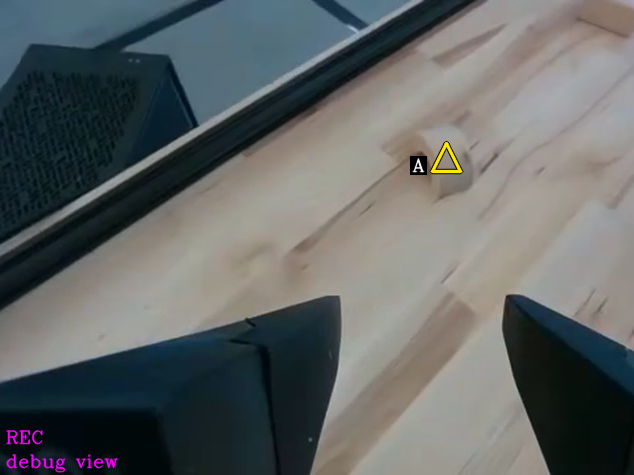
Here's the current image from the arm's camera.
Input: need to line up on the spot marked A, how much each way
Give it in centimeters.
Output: Needs 3.7 cm right and 0.4 cm up to point at the spot marked A.
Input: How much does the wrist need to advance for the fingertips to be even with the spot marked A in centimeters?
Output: Roughly 23.7 cm.
